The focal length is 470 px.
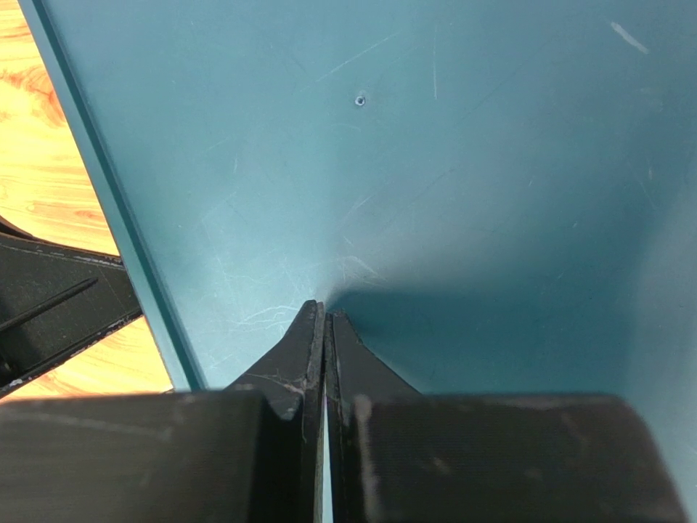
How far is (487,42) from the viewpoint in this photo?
0.417ft

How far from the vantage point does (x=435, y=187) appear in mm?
138

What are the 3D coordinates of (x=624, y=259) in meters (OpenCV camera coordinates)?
(0.070, 0.000, 0.120)

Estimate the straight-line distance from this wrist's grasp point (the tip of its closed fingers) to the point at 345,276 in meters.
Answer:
0.01

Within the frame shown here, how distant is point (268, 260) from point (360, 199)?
0.134 feet

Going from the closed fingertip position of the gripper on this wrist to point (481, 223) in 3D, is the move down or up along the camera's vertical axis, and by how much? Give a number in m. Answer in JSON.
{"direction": "up", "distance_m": 0.028}

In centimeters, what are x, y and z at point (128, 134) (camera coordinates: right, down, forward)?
(-8.8, -5.1, 18.4)

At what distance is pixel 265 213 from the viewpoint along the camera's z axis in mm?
163

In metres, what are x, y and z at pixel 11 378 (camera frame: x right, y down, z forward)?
(-0.133, 0.046, 0.179)

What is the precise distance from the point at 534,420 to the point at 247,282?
0.14 metres

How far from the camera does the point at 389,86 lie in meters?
0.14

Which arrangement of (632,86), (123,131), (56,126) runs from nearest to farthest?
1. (632,86)
2. (123,131)
3. (56,126)

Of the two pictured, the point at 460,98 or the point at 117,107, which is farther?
the point at 117,107

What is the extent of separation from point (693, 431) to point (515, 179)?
0.08m

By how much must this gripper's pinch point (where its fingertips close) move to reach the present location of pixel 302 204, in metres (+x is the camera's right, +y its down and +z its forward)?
(-0.011, -0.036, 0.007)

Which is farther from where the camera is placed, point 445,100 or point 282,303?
point 282,303

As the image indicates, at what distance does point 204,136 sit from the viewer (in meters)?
0.17

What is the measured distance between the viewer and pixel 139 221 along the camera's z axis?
0.613 ft

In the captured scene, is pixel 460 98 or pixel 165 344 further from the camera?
pixel 165 344

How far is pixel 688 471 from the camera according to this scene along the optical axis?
11.8 centimetres

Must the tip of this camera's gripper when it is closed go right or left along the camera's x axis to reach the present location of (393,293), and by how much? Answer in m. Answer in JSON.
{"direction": "right", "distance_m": 0.019}

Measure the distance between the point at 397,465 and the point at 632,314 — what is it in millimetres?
112

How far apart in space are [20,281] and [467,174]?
0.18 metres

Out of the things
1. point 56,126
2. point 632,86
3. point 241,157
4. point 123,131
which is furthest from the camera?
point 56,126

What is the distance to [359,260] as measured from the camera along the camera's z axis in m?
0.15

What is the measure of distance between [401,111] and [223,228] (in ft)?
0.25

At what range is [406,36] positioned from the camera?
0.14 meters
